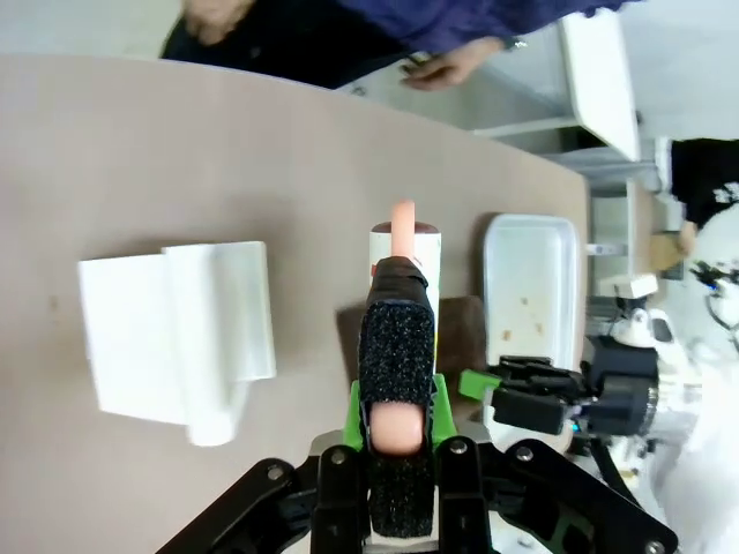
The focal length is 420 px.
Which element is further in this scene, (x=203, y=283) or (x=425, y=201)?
(x=425, y=201)

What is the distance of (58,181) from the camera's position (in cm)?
20.8

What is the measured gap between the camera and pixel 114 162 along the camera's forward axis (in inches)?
9.22

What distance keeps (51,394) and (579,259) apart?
0.851m

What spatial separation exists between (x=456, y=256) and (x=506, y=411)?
0.787 feet

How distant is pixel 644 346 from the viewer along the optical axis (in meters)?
0.296

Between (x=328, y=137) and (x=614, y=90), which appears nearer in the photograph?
(x=328, y=137)

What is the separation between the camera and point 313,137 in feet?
1.129

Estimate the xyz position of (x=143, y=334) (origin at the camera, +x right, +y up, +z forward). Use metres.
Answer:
(-0.137, -0.021, 0.218)

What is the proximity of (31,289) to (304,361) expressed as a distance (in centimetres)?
23.0

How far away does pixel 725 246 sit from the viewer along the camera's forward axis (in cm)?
269.9

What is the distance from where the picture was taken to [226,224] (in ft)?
0.983

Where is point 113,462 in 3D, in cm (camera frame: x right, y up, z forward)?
(-19.1, -11.9, 24.4)

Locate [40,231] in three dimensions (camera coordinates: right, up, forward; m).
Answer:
(-0.217, 0.043, 0.204)

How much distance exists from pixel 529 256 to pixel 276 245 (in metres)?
0.441

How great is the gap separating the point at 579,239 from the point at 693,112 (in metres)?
3.295

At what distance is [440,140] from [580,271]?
0.499 meters

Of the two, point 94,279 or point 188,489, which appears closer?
point 94,279

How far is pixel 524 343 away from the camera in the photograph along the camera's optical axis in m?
0.641

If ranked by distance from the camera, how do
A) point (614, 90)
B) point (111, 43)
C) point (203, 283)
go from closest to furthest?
1. point (203, 283)
2. point (111, 43)
3. point (614, 90)

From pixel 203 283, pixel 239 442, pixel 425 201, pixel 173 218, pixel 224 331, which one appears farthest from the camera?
pixel 425 201

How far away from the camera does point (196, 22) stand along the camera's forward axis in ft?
1.094

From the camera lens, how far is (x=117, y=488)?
24.5 centimetres
